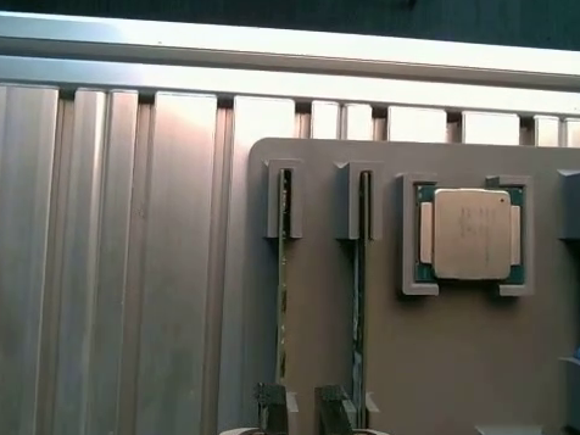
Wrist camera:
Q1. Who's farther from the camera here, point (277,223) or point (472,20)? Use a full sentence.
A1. Depth comparison of point (277,223) and point (472,20): the farther is point (472,20).

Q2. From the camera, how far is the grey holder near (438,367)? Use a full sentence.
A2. The distance between the lens and the grey holder near (438,367) is 9.4 inches.

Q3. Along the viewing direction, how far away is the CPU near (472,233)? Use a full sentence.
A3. The estimated depth of the CPU near (472,233) from the camera is 9.0 inches.

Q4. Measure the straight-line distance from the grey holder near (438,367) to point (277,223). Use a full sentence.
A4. A straight line from the grey holder near (438,367) to point (277,223) would be 4.3 inches long.

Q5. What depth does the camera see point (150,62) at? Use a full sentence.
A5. The distance from the camera to point (150,62) is 9.6 inches.

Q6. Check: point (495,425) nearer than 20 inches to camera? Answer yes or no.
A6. yes

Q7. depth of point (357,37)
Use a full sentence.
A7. The z-distance from the camera to point (357,37) is 9.9 inches.

